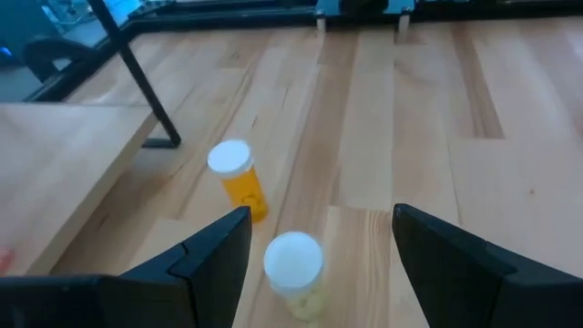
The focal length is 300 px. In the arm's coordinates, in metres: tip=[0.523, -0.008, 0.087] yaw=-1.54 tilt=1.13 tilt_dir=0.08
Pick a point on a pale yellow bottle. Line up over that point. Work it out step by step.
Pale yellow bottle: pixel (295, 271)
Where the gripper would land: (325, 254)
Offset right in the picture: about -0.013 m
Offset up in the picture: about -0.008 m
Picture right, in the arm's axes = (cos(yaw), sin(yaw)) = (cos(-1.54), sin(-1.54)) = (0.031, -1.000)
Picture up, in the arm's axes = (-sin(yaw), cos(yaw)) = (1.000, 0.031)
Move = offset right * picture right + offset up * picture up = -0.013 * (0.031, -1.000) + (-0.008) * (1.000, 0.031) = (-0.008, 0.013) m
Target = tip + move = (0.523, -0.008) + (-0.008, 0.013) = (0.515, 0.005) m
Distance to move = sqrt((-0.008)^2 + 0.013^2) = 0.015 m
Lined up before the move (within 0.02 m)? 0.015 < 0.02, so yes
